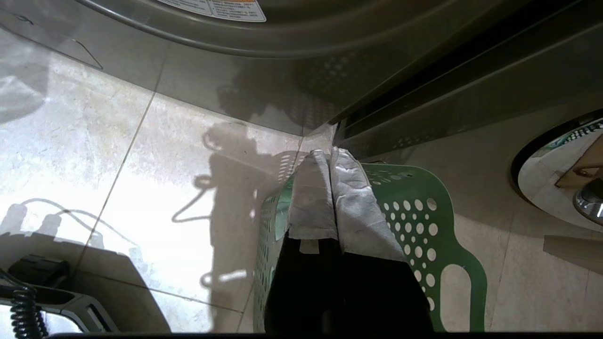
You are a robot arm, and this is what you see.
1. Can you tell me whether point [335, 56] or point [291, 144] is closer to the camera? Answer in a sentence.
Point [335, 56] is closer to the camera.
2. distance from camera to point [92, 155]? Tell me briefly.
Looks like 585 mm.
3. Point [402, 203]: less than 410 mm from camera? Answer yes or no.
No
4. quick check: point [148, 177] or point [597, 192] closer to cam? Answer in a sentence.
Point [597, 192] is nearer the lens.
